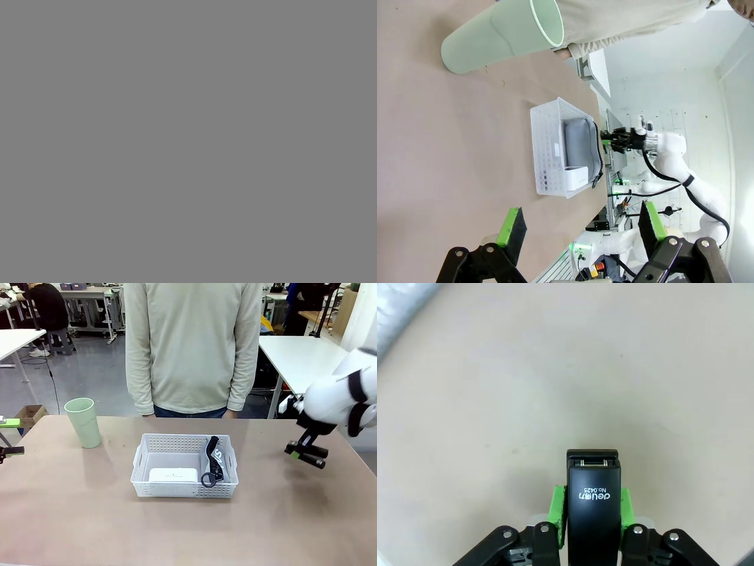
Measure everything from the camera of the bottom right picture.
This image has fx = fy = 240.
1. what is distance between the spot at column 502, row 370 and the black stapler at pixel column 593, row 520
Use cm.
about 15.4 cm
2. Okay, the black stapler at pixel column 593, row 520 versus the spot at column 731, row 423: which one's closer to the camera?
the black stapler at pixel column 593, row 520
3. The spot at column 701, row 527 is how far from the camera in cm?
about 22.8 cm
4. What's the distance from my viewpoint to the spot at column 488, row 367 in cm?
about 21.1 cm
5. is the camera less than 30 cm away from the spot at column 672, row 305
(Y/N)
Y
